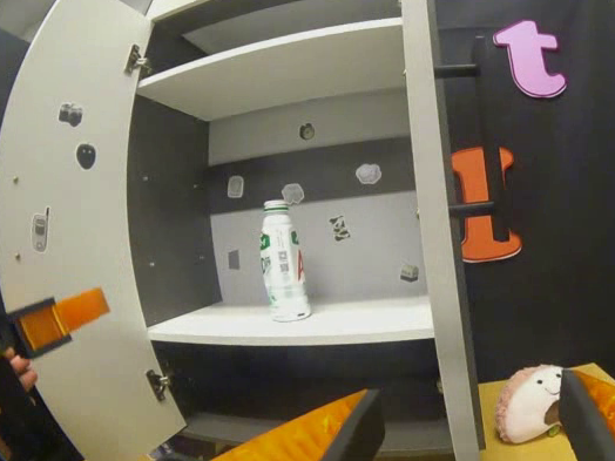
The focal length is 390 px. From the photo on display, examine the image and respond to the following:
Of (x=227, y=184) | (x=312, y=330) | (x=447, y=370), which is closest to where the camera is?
(x=447, y=370)

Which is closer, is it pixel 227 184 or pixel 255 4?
pixel 255 4

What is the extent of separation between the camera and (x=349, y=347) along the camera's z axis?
2.705ft

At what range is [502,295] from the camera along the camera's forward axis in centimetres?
81.7

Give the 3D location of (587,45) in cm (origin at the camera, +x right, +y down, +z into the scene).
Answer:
(72.7, -62.6, 72.0)

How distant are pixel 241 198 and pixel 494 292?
662 mm

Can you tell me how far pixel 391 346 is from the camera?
794 mm

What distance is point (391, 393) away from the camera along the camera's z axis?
691 millimetres

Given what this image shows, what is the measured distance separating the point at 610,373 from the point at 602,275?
0.344 metres

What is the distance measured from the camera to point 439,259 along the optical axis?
0.580 ft

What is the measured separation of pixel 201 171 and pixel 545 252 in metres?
0.858

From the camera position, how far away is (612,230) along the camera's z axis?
714 mm

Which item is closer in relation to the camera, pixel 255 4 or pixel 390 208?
pixel 255 4

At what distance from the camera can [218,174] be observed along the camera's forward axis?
2.883 feet

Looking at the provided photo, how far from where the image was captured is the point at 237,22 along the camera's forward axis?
649mm

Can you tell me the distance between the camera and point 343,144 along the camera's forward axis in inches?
31.03

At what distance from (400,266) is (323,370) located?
34.2 cm

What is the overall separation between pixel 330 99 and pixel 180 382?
722 mm

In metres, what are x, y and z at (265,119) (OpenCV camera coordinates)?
(-0.112, -0.285, 0.844)

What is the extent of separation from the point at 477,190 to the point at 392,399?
571 millimetres

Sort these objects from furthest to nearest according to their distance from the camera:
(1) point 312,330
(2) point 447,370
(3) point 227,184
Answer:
1. (3) point 227,184
2. (1) point 312,330
3. (2) point 447,370

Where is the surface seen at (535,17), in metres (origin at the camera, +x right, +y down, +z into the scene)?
(0.587, -0.731, 0.779)

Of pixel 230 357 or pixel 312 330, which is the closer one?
pixel 312 330
